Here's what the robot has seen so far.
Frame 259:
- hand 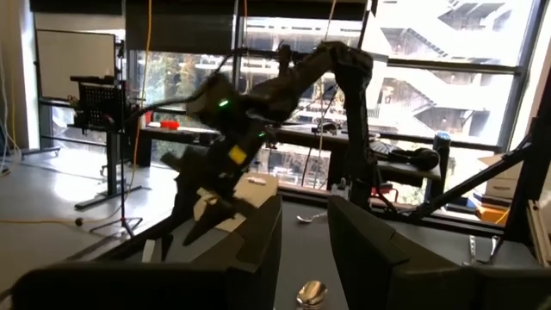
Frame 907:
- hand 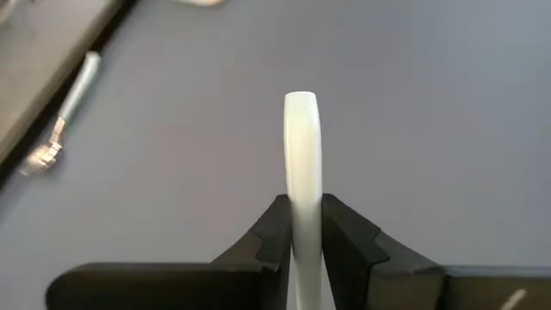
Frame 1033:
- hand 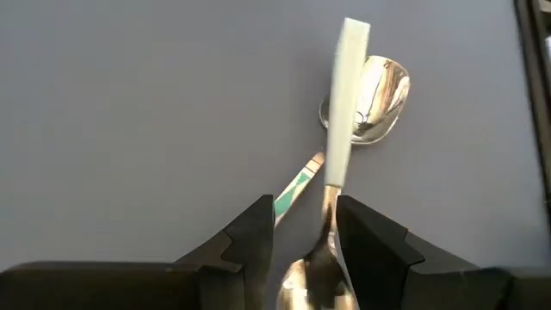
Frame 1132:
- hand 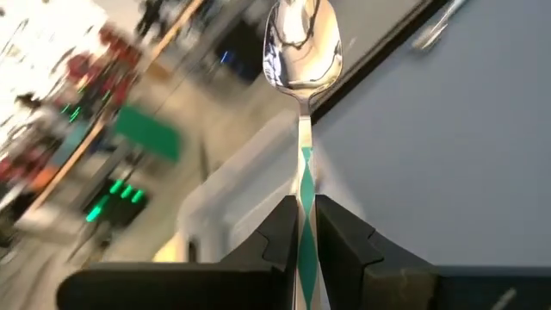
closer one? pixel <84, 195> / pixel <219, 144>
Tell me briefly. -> Pixel <219, 144> is closest.
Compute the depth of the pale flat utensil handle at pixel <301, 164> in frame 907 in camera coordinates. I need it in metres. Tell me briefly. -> Around 0.10m.
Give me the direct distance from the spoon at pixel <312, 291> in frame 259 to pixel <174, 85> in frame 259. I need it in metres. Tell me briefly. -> Looks like 3.60m.
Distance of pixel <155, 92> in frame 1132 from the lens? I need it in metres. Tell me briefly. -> Roughly 3.25m from the viewpoint.
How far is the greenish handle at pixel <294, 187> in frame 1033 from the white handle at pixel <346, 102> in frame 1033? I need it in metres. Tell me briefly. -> Roughly 0.04m.
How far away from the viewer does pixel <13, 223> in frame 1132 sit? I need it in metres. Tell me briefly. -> The depth is 3.03m.
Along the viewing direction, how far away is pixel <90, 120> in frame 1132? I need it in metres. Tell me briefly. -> Estimated at 2.97m.
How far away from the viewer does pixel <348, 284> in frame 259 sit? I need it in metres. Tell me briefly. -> 0.08m or so.
